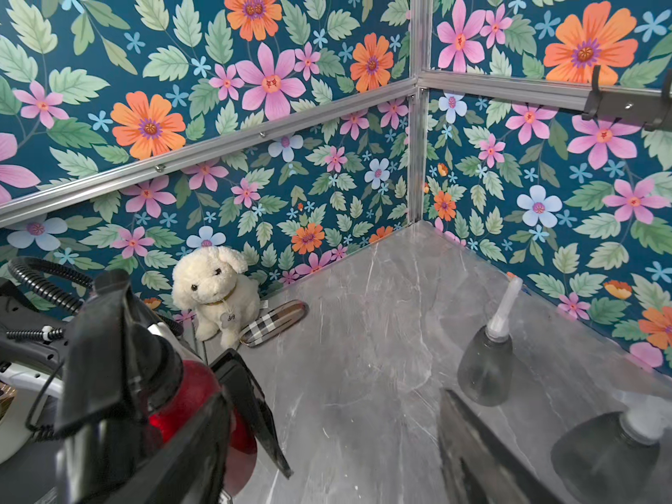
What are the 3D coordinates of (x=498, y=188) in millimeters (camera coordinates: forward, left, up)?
(667, -373, 138)

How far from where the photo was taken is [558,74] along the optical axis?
0.479 meters

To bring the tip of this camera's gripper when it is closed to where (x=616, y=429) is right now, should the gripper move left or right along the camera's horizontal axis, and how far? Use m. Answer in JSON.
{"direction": "right", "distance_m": 0.334}

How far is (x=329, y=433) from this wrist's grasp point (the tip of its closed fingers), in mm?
483

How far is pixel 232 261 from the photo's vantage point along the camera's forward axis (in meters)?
0.608

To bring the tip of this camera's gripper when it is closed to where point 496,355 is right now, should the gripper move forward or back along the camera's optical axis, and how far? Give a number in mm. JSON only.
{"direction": "forward", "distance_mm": 356}

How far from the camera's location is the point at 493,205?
0.695m

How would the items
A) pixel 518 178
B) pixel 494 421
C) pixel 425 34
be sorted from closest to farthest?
pixel 494 421
pixel 518 178
pixel 425 34

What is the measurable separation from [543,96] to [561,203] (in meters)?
0.193

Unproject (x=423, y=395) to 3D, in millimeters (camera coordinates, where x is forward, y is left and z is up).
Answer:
(538, -161, -247)

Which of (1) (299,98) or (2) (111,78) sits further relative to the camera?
(1) (299,98)

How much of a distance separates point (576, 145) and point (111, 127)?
0.812 meters

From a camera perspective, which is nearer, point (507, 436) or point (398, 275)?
point (507, 436)

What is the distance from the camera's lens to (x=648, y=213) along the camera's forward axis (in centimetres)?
45.8

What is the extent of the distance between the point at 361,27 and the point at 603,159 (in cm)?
51.3

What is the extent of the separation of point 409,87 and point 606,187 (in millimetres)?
456

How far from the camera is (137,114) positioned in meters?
0.487

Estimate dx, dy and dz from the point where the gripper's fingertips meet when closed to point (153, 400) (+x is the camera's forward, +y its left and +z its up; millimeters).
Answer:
(30, 80, -15)

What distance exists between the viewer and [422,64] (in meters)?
0.701

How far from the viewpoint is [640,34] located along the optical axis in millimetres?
382

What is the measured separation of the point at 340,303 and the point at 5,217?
655 mm

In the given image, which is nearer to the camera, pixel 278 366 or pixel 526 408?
pixel 526 408

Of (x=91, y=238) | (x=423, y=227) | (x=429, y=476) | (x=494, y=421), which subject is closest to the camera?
(x=429, y=476)

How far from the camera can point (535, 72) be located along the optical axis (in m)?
0.507

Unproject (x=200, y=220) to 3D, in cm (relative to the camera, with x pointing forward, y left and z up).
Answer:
(63.3, 31.3, 6.8)

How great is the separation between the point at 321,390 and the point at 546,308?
0.514 m

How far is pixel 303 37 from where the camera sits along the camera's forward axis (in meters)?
0.562
